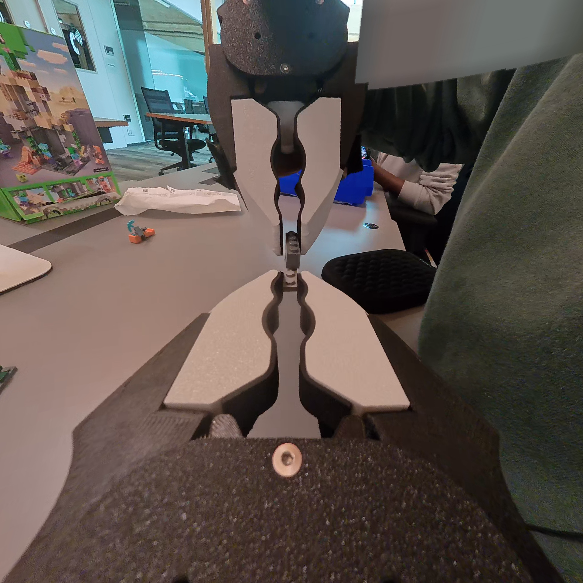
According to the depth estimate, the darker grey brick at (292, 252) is 14.6 cm from the camera.
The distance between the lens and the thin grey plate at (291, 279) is 13.4 cm.
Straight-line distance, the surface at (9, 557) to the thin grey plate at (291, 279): 20.2 cm.
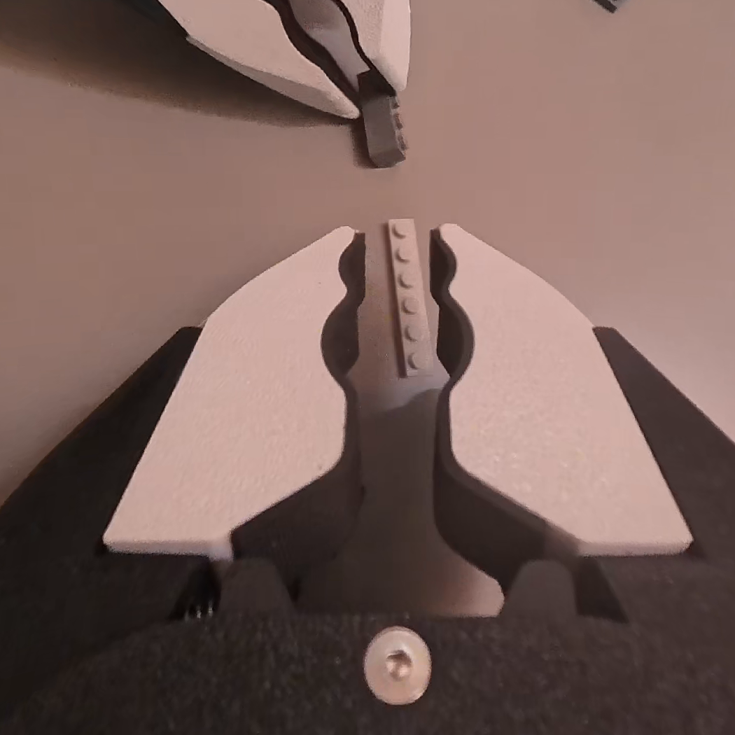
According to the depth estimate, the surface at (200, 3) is 13.6 cm from the camera.
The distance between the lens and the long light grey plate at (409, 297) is 16.6 cm.
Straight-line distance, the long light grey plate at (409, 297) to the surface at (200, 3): 9.8 cm.
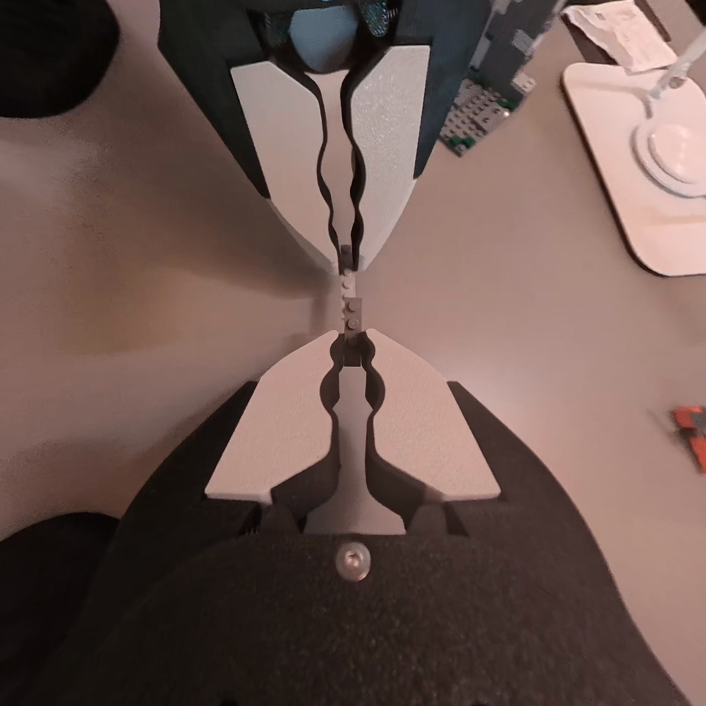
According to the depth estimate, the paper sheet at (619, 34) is 30.1 cm from the camera.
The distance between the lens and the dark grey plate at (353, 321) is 13.4 cm.
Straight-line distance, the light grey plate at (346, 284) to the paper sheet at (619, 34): 42.3 cm.
